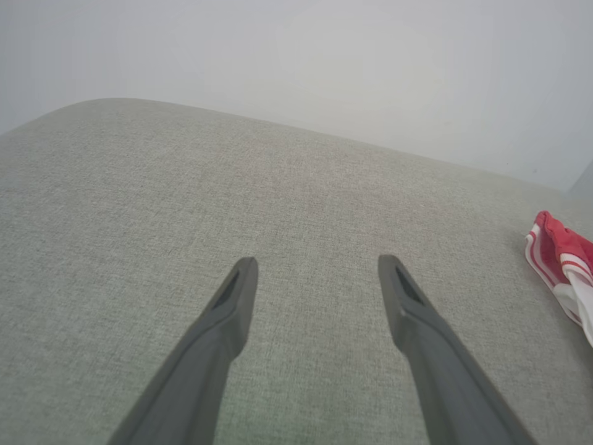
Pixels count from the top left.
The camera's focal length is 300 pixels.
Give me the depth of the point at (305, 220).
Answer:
0.247 metres
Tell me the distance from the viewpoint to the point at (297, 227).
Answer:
0.240 metres
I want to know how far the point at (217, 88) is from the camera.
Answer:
0.592 metres
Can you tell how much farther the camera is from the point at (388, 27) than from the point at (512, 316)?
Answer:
0.294 metres
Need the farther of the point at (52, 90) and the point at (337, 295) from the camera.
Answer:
the point at (52, 90)
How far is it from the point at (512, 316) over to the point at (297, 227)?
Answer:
0.168 metres
